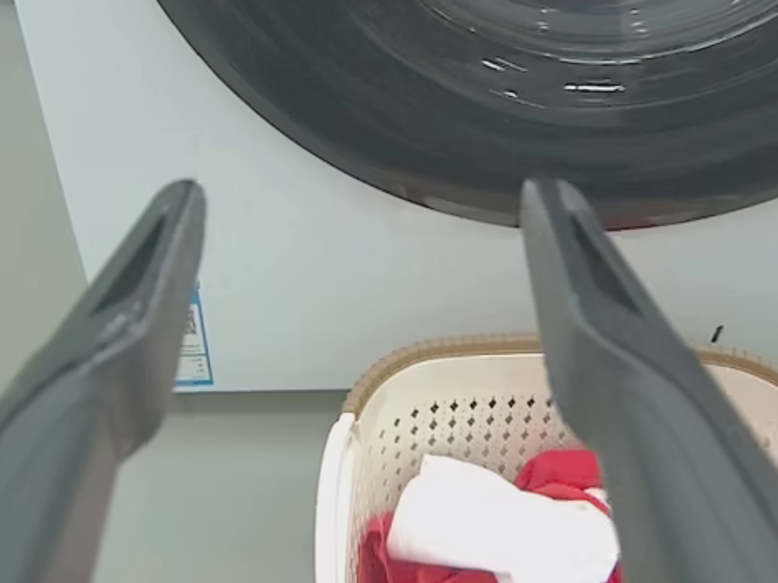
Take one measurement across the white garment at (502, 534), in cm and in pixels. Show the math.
Physical size ≈ 12.6 cm
Edges: (404, 491), (605, 580)
Apparent size = √((605 - 404)² + (580 - 491)²) = 220 px
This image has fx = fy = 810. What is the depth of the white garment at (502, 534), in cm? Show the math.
Depth = focal length · physical size / apparent size = 810 · 12.6 / 220 = 46.4 cm
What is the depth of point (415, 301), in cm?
56.6
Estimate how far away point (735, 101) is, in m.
0.447
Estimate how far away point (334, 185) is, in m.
0.499
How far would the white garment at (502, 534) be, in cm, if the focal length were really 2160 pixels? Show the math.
Depth = focal length · physical size / apparent size = 2160 · 12.6 / 220 = 123.7 cm
